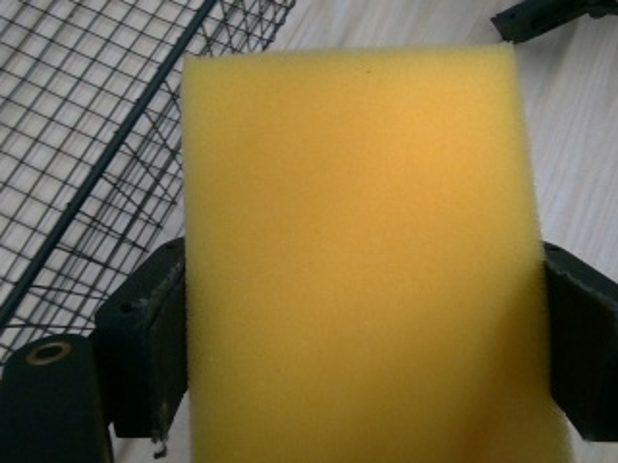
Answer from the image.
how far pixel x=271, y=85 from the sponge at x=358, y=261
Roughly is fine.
About 4 cm

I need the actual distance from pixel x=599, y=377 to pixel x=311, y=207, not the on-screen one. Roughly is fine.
About 6 cm

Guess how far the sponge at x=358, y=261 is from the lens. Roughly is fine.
About 8 cm

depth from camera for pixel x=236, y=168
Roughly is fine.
About 8 cm

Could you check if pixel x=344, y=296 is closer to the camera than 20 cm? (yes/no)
Yes

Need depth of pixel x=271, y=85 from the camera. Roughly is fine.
About 8 cm

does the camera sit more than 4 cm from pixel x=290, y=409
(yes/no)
Yes

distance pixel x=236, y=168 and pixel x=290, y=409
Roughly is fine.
About 5 cm

